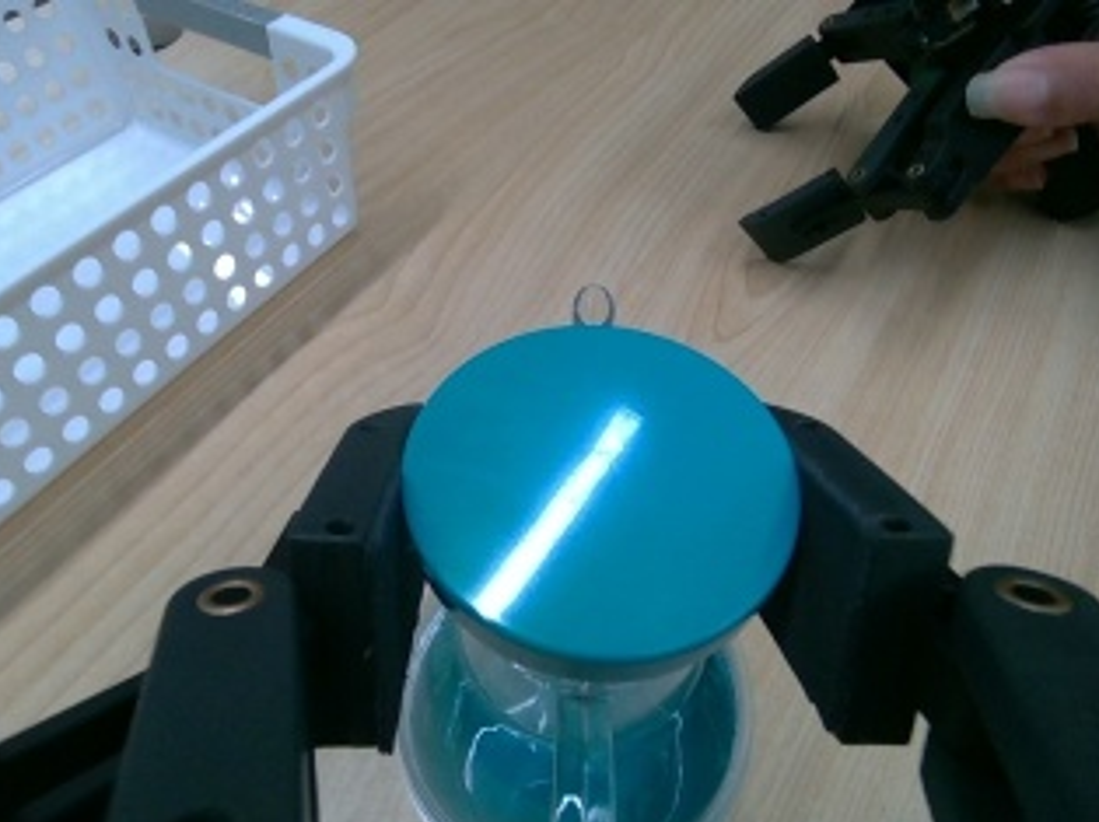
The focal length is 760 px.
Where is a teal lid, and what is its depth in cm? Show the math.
Location: (600, 484)
Opposite edges: (404, 501), (796, 501)
Size in the image = 796 − 404 = 392 px
True size ≈ 4.2 cm
Depth = focal length × true size ÷ size in the image = 760 × 4.2 ÷ 392 = 8.1 cm
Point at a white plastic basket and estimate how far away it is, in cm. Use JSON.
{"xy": [40, 208], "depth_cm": 33.2}
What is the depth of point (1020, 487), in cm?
23.8
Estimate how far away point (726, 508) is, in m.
0.079
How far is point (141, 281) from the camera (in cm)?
23.4
